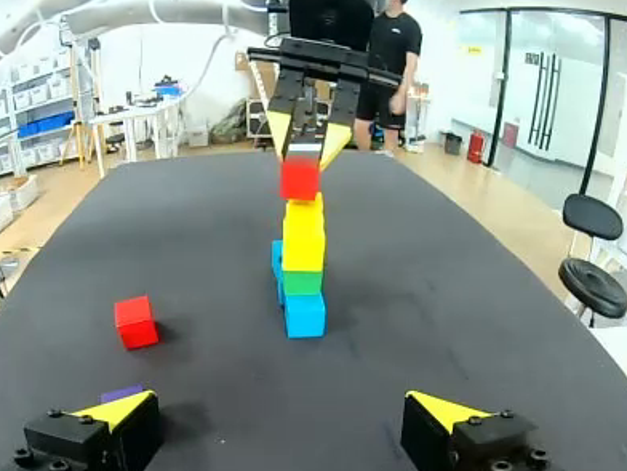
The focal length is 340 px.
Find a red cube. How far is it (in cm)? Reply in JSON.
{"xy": [135, 322], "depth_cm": 24.6}
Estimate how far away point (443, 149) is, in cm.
437.0
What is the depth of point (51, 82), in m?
2.944
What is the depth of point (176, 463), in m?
0.183
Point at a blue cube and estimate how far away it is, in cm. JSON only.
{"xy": [306, 309], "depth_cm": 27.0}
